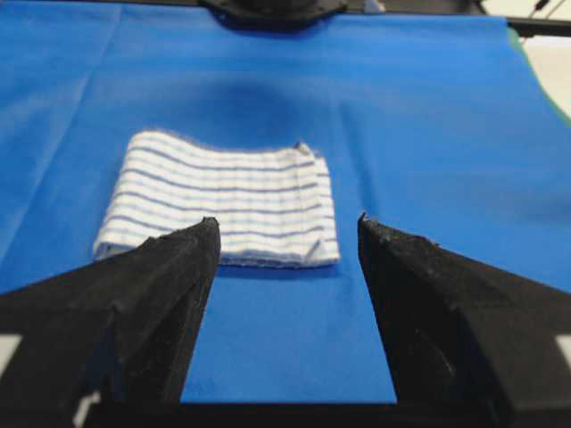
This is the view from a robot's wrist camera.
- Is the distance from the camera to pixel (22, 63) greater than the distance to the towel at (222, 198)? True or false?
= True
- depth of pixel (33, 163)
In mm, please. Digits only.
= 513
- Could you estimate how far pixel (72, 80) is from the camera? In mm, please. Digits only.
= 625
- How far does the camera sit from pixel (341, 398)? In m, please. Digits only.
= 0.356
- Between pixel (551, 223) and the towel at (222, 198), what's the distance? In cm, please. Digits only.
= 28.4
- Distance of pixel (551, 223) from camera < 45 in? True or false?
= True
